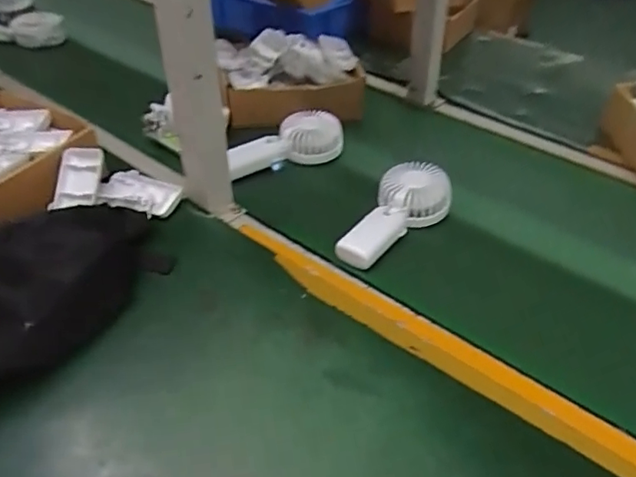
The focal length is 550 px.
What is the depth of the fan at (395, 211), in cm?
64.6
